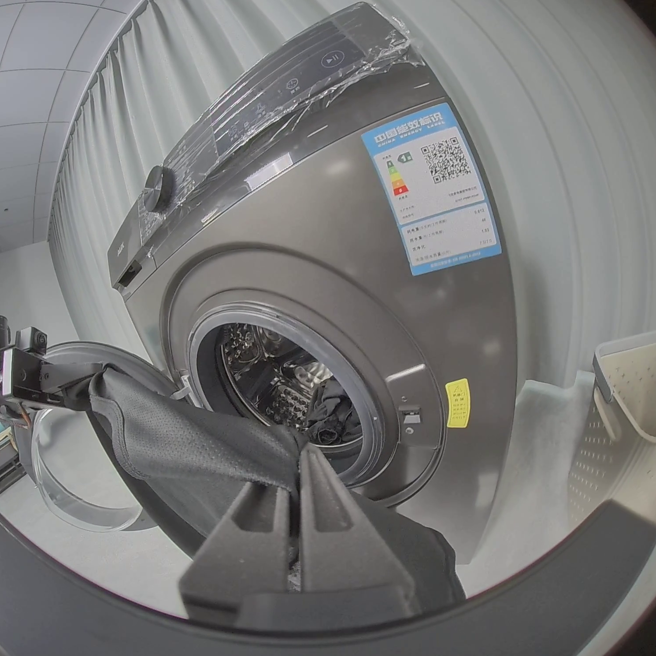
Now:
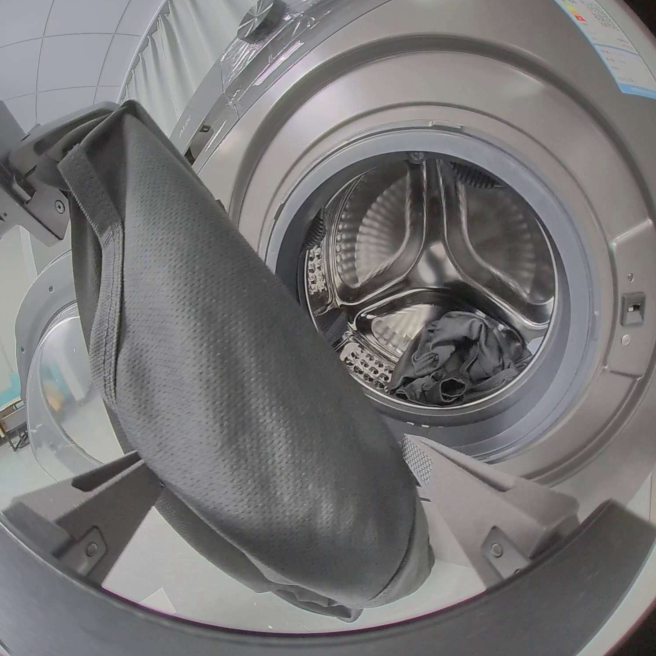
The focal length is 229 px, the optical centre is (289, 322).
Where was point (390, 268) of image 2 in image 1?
hidden
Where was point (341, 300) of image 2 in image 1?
[267, 353]
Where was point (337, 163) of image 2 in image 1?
[217, 321]
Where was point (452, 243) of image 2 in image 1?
hidden
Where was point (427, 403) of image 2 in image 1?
[319, 442]
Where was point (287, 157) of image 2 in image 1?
[191, 302]
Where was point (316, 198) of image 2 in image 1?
[212, 332]
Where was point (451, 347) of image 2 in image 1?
[337, 400]
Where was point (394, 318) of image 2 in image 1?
[308, 367]
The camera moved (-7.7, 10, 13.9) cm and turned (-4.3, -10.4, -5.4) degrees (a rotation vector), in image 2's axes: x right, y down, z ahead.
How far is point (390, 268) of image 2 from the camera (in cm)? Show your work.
Match in image 1: hidden, so can't triangulate
Estimated depth: about 45.1 cm
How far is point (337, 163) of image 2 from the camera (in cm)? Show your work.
Match in image 1: (217, 321)
Lens distortion: too large to triangulate
Estimated depth: about 16.1 cm
